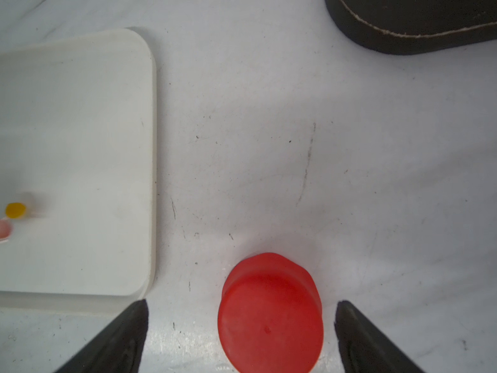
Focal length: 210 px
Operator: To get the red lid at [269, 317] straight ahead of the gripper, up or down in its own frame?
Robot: down
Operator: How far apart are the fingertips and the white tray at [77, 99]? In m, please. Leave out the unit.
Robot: 0.222
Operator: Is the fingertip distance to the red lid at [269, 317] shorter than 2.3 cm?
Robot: No.
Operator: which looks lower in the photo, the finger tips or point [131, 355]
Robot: Point [131, 355].
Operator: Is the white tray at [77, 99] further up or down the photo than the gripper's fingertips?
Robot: Up.
